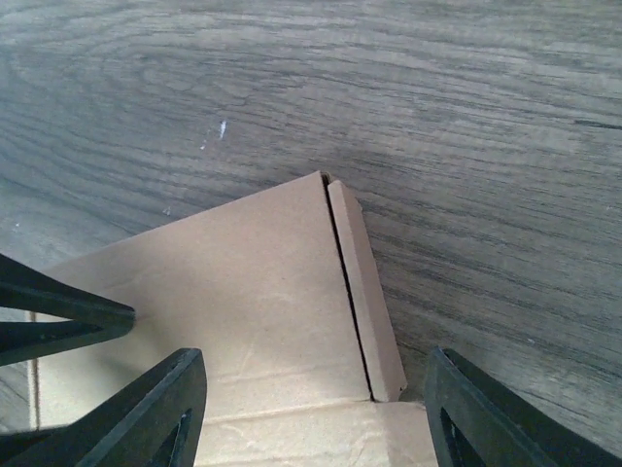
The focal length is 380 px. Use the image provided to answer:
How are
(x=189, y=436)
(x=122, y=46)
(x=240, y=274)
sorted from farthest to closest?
(x=122, y=46) > (x=240, y=274) > (x=189, y=436)

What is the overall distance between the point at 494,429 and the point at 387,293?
0.403 ft

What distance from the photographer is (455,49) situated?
0.196m

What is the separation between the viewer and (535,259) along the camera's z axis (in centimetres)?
16.9

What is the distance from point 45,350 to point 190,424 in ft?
0.364

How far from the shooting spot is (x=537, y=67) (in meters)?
0.180

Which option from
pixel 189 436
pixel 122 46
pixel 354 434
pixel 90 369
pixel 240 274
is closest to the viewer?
pixel 189 436

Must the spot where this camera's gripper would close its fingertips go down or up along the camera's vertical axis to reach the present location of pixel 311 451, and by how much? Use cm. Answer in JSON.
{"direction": "down", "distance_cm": 4.7}

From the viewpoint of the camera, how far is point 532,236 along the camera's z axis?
171mm

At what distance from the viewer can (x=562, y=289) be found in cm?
16.4

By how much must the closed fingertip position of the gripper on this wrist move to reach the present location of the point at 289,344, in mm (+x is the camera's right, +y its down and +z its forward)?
(-9, 9, 53)

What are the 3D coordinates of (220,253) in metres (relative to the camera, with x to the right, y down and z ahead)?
(-0.039, 0.009, 0.166)

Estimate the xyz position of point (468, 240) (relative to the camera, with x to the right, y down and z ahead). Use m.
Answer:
(0.076, 0.003, 0.180)

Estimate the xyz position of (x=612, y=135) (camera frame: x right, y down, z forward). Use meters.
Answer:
(0.134, -0.043, 0.166)

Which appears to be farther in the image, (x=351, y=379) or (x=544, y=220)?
(x=544, y=220)

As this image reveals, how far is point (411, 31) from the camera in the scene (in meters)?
0.205

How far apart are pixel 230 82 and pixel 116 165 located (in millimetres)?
102

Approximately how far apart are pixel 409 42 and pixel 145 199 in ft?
0.621

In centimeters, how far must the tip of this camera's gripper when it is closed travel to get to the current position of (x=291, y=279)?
5.9

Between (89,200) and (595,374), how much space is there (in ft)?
1.016

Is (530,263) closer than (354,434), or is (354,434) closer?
(354,434)

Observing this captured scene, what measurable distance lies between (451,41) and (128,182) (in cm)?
21.8

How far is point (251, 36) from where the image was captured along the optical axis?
0.242 m

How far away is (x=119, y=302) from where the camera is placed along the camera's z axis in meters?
0.184

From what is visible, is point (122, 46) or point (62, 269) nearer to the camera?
point (62, 269)

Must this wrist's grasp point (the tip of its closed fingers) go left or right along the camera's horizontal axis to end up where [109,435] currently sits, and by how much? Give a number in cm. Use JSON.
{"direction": "left", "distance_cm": 3.3}

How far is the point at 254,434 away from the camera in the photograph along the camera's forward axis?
0.491ft
